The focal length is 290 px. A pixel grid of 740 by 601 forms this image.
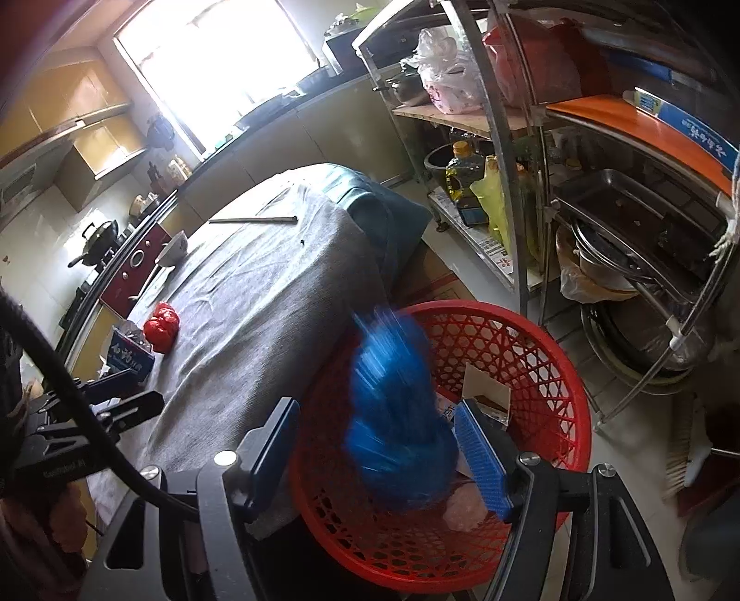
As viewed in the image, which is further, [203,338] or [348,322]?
[203,338]

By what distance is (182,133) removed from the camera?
139.9 centimetres

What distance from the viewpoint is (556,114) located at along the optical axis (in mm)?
232

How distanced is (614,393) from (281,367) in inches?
29.03

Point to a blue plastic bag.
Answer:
(393,416)

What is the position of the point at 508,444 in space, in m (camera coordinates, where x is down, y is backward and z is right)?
(0.040, -0.081, 0.044)

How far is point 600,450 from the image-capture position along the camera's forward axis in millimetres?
461

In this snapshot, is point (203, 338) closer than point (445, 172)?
Yes

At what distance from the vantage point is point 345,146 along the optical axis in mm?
1342

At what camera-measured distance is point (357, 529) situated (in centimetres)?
19.7

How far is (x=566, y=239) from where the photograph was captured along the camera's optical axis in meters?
0.466

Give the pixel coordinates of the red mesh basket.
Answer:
(555, 370)

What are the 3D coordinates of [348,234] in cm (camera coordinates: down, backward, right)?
(-9.1, -27.2, -2.6)

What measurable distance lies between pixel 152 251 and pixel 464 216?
132.0 cm

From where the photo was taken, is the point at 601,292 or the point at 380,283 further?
the point at 601,292

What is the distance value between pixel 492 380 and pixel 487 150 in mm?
800

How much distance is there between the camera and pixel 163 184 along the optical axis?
4.909 feet

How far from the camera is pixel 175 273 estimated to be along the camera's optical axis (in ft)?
1.915

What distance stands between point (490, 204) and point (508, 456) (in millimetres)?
636
